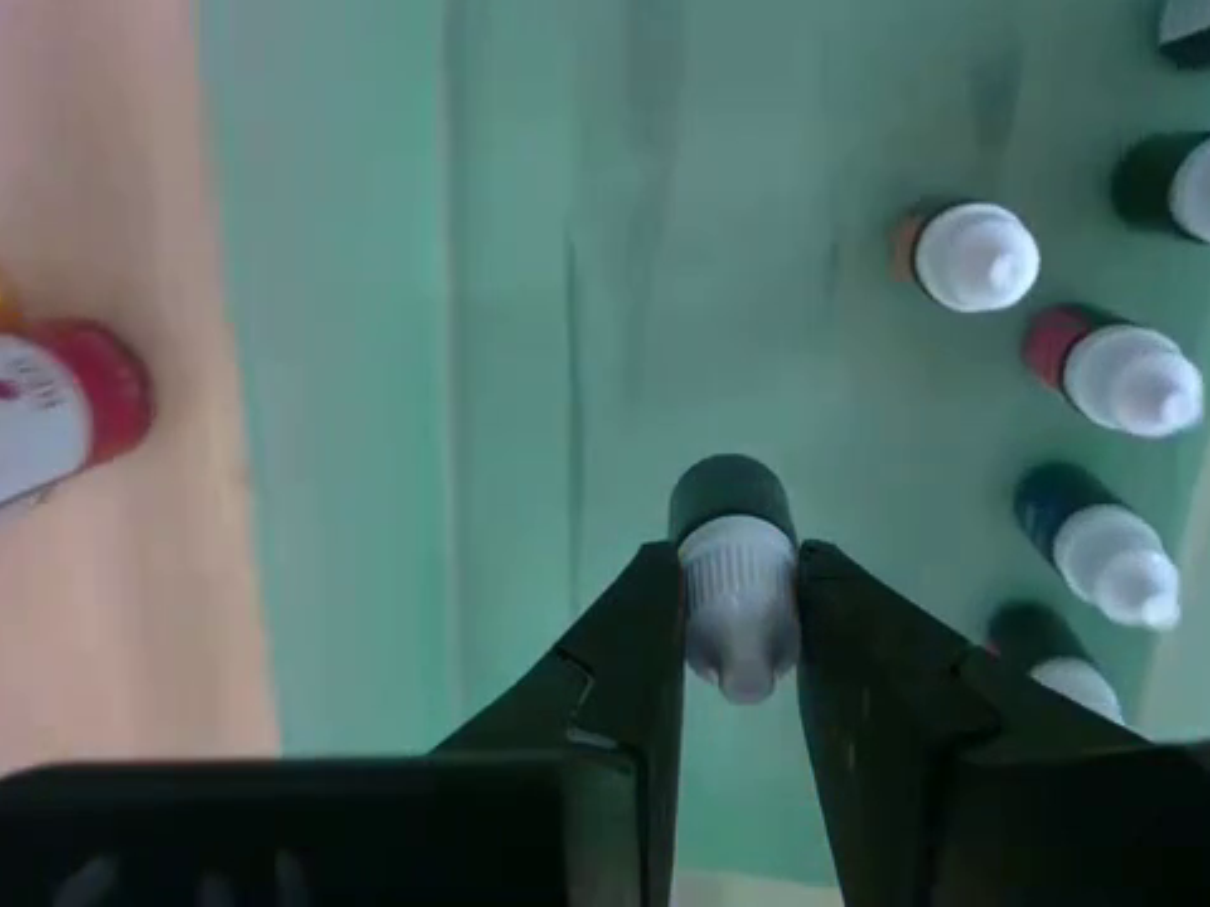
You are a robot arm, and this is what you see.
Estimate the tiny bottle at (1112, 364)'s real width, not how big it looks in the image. 18 mm.
